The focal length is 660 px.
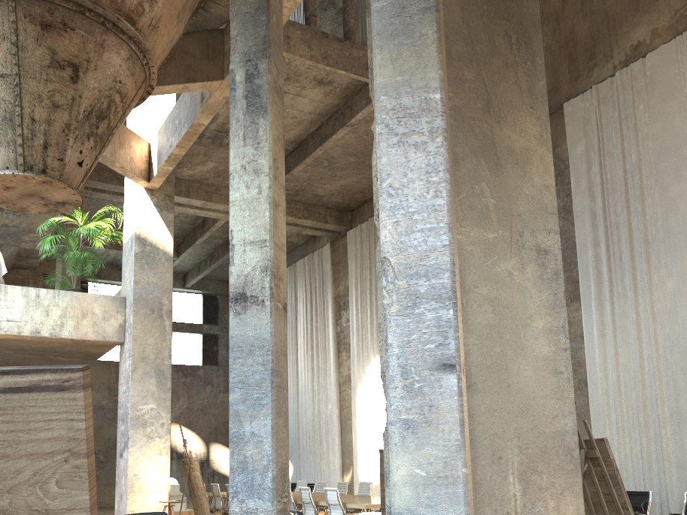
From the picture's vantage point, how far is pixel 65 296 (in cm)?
970

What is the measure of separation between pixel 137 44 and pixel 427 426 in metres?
4.39

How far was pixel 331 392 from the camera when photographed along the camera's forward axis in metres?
20.9

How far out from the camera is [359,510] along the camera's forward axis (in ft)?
42.2

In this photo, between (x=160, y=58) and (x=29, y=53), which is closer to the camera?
(x=29, y=53)

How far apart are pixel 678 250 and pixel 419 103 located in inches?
394

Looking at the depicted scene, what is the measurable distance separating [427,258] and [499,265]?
1361 millimetres

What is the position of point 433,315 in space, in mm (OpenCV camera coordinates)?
(389, 252, 2869)

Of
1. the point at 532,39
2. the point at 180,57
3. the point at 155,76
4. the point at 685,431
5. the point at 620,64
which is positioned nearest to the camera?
the point at 532,39

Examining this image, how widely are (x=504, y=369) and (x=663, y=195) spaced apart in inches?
375

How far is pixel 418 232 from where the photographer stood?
300cm

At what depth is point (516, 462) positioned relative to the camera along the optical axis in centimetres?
381

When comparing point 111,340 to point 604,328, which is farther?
point 604,328

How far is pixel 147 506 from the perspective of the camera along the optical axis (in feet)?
29.6

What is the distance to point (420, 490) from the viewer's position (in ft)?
8.74

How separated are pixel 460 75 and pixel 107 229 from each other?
309 inches

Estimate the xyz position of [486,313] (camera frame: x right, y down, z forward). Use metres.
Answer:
(0.87, 0.34, 4.00)

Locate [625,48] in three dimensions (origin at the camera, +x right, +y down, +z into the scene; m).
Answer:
(5.45, -3.99, 13.51)

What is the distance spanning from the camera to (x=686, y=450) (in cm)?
1078

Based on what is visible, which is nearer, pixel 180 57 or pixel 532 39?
pixel 532 39

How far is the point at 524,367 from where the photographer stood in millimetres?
4048

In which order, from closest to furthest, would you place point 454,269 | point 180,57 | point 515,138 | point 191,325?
point 454,269
point 515,138
point 180,57
point 191,325

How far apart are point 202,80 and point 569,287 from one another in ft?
29.4
